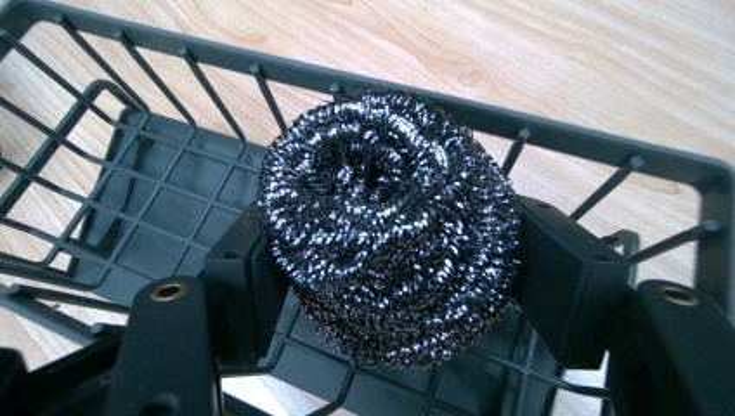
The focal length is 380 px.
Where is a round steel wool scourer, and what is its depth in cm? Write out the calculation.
Location: (389, 200)
Edge pixels: (330, 104), (462, 350)
Apparent span = √((462 - 330)² + (350 - 104)²) = 279 px
True span ≈ 5.9 cm
Depth = focal length · true span / apparent span = 380 · 5.9 / 279 = 8.0 cm
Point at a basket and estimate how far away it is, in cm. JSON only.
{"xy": [136, 165], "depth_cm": 18.3}
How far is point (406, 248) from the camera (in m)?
0.069
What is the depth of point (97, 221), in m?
0.182
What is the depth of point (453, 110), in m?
0.087
